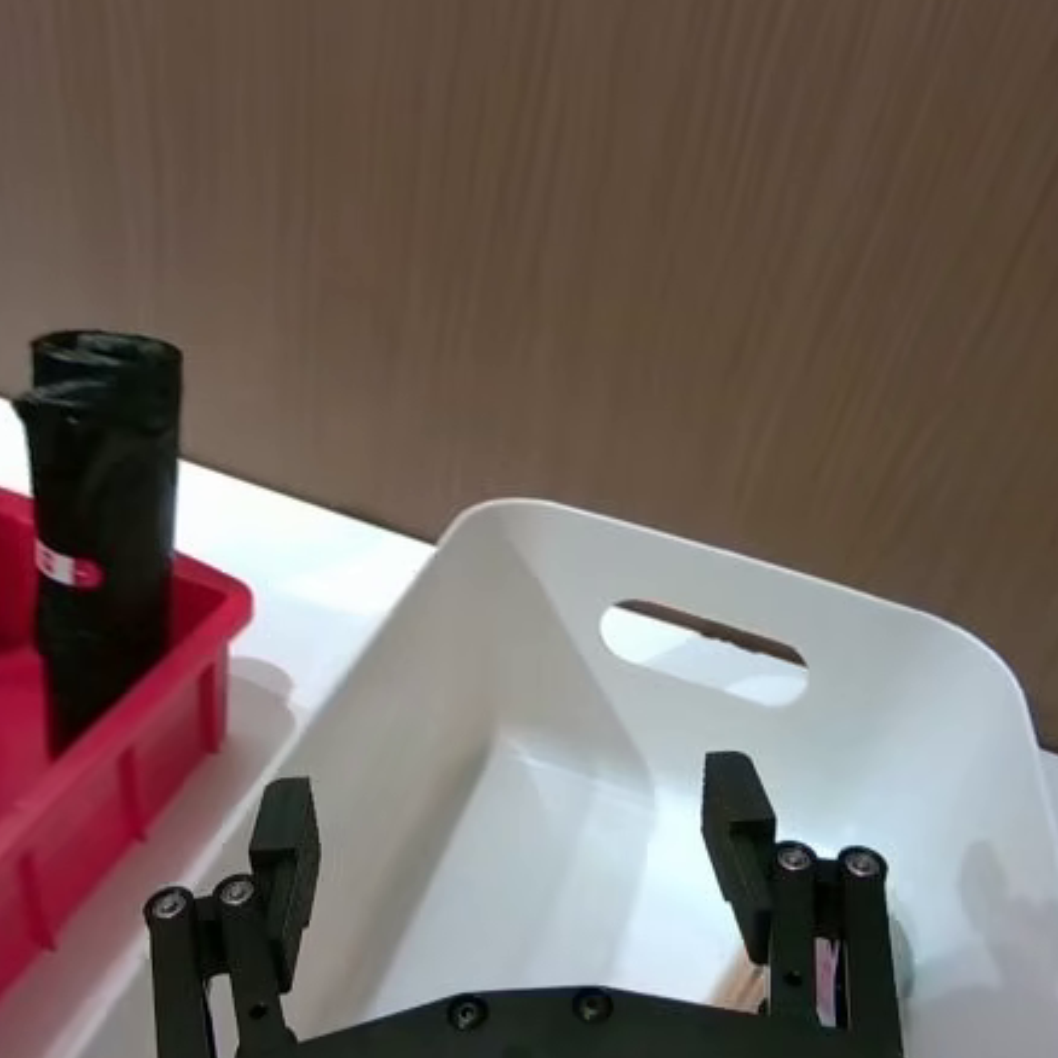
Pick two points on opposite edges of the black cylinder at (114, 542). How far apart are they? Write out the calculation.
Actual size ≈ 4.2 cm
Endpoints: (39, 542), (172, 542)
Size in the image = 172 - 39 = 133 px
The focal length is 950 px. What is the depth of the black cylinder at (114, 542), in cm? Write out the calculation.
Depth = focal length × actual size / size in the image = 950 × 4.2 / 133 = 30.0 cm
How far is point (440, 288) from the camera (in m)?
0.448
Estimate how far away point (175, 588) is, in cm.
35.9
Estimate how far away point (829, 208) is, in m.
0.368
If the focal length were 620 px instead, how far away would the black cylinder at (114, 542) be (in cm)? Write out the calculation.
Depth = focal length × actual size / size in the image = 620 × 4.2 / 133 = 19.6 cm
